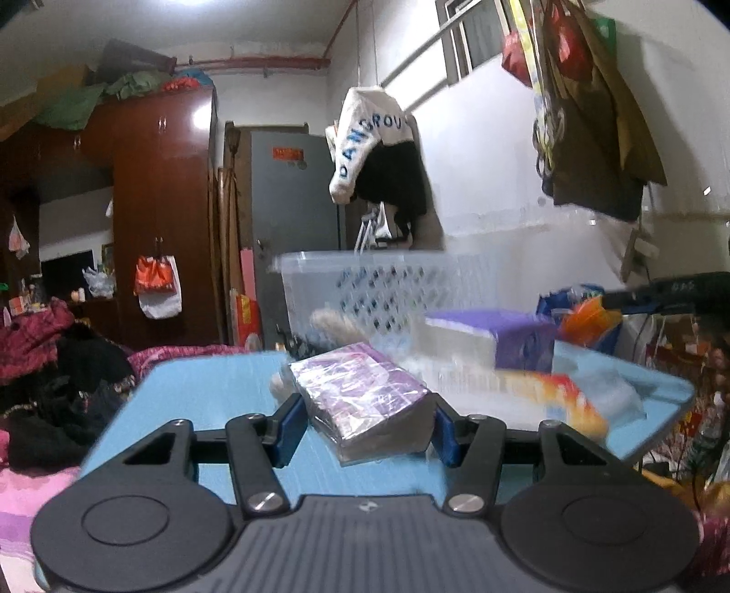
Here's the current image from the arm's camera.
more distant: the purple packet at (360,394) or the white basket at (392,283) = the white basket
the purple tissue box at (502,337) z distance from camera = 25 centimetres
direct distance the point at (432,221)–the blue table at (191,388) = 139 centimetres
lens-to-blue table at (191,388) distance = 32 centimetres
